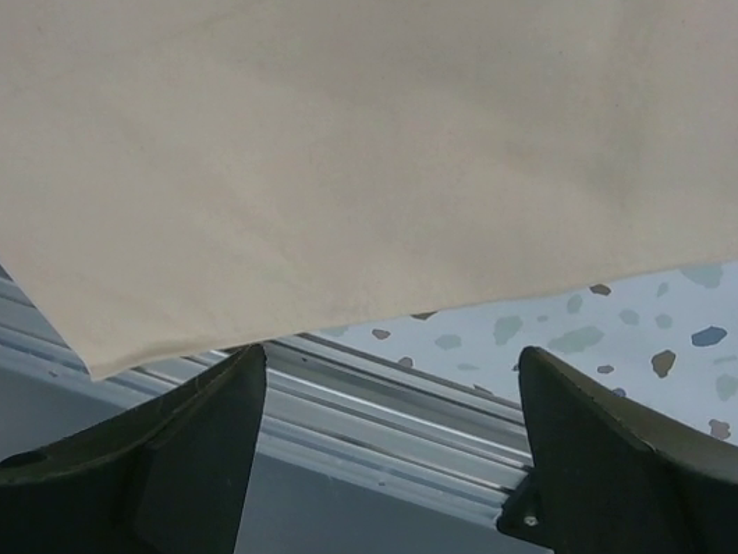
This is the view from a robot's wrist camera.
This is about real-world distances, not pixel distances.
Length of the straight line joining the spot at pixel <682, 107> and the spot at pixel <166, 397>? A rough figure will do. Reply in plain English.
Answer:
The distance separating the spot at pixel <682, 107> and the spot at pixel <166, 397> is roughly 8 inches.
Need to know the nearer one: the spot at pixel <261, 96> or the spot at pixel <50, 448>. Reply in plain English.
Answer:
In this photo, of the spot at pixel <261, 96> and the spot at pixel <50, 448>, the one closer to the camera is the spot at pixel <50, 448>.
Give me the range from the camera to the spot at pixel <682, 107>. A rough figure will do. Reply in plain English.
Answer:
The spot at pixel <682, 107> has a depth from the camera of 8 inches.
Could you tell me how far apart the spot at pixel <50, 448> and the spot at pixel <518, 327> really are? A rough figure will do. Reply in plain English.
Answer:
The actual distance between the spot at pixel <50, 448> and the spot at pixel <518, 327> is close to 9 inches.
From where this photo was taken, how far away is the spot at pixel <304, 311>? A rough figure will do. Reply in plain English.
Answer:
The spot at pixel <304, 311> appears at a camera distance of 12 inches.
